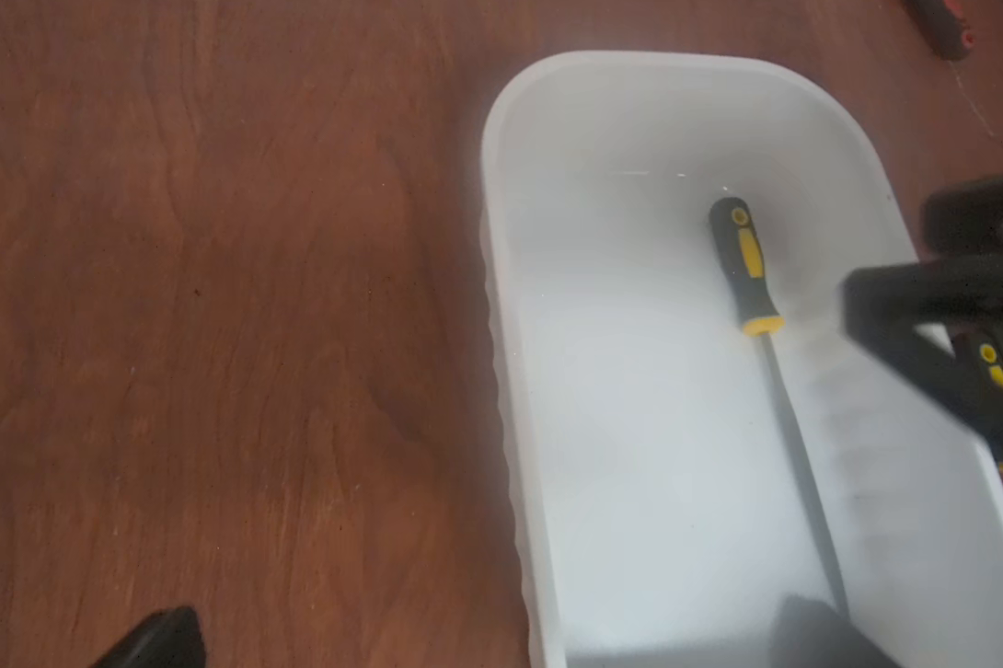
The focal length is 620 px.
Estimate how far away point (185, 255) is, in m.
0.250
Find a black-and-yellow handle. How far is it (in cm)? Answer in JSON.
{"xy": [730, 215], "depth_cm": 29.4}
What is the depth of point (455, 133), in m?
0.293
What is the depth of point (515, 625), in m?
0.223
